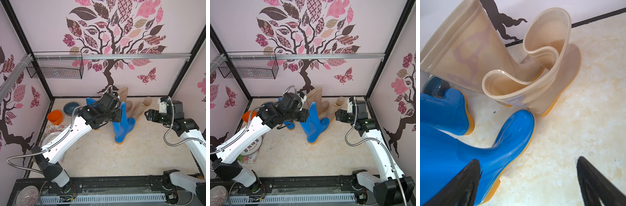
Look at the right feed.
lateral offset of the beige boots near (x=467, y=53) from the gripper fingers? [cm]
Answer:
13.1 left
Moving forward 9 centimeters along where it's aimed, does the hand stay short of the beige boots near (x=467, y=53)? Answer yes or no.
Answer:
Yes.
